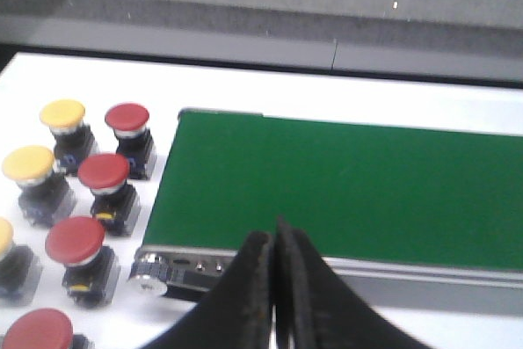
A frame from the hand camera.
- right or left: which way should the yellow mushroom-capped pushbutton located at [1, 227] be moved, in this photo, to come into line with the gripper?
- Right.
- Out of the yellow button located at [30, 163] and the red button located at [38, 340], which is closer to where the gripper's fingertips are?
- The red button.
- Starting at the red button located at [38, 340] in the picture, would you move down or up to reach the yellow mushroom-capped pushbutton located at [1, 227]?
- Up.
